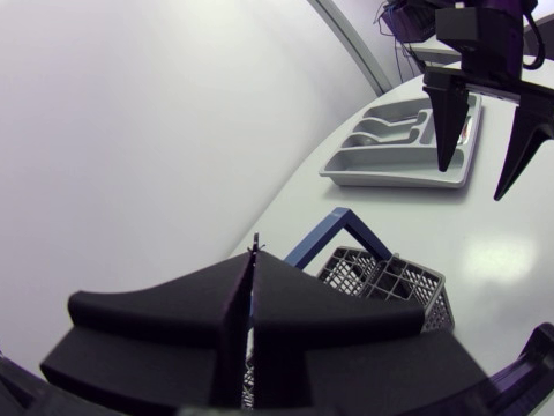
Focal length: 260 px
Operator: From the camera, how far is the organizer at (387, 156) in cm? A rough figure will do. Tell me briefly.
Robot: Estimated at 53 centimeters.
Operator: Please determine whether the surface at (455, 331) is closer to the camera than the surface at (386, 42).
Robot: Yep.
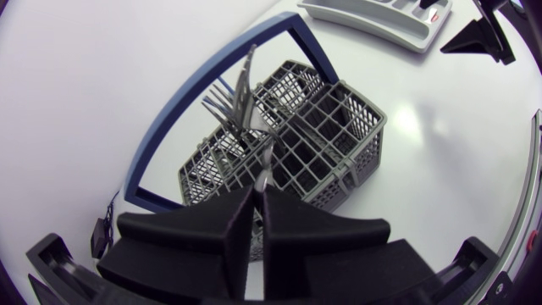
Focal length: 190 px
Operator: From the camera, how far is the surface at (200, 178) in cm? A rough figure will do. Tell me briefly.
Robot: Estimated at 23 centimeters.
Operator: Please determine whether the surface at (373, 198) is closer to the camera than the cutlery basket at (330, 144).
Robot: Nope.
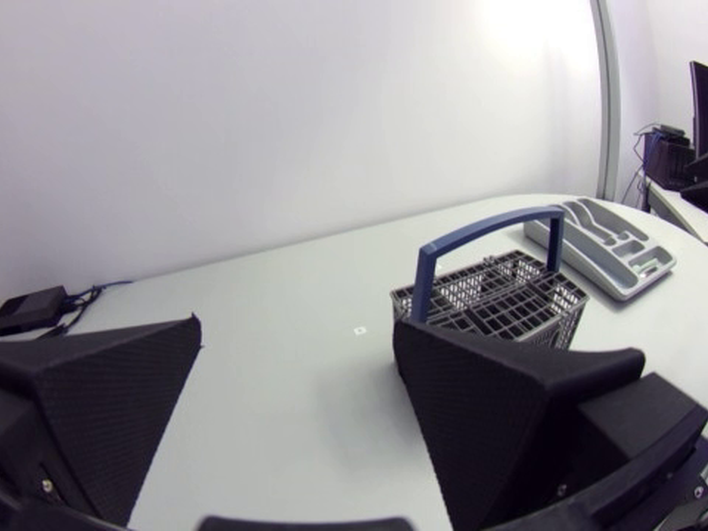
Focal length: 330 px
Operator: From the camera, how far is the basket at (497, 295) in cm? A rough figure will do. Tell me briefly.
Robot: Estimated at 37 centimeters.
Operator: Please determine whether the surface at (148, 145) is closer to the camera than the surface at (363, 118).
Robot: Yep.
